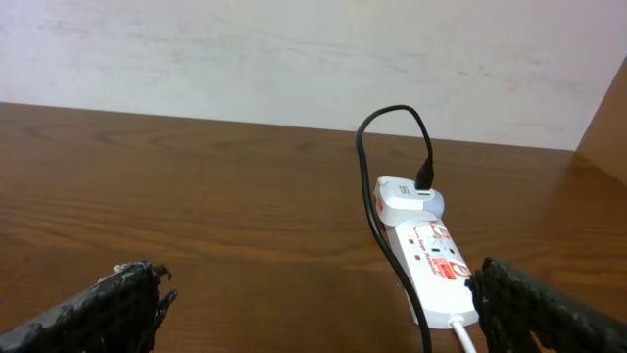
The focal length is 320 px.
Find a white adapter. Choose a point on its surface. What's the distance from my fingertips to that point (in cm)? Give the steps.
Where the fingertips would meet: at (309, 291), depth ~ 9.5 cm
White adapter: at (409, 207), depth ~ 34.0 cm
Ahead = object depth - fingertip depth = 34.0 - 9.5 = 24.5 cm
Right of the fingertips ~ 10.6 cm
Down from the fingertips ~ 0.0 cm
Straight-line distance = sqrt(ahead**2 + right**2 + down**2) = sqrt(24.5**2 + 10.6**2 + 0.0**2) = 26.7 cm
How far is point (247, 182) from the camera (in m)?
0.442
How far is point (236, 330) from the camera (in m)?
0.256
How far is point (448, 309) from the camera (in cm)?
26.9
